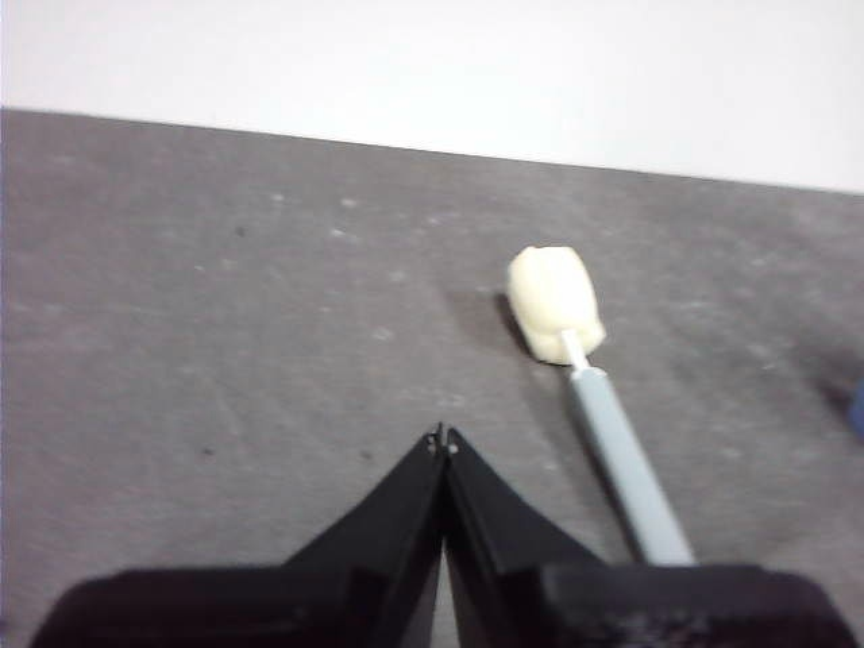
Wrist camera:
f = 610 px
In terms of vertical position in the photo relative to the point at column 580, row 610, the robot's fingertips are further up.
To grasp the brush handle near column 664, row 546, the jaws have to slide right.
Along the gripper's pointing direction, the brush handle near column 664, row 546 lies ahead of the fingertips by 4.0in.
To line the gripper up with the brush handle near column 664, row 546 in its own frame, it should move 3.8in right and 4.4in down.
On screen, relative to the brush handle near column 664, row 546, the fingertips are higher.
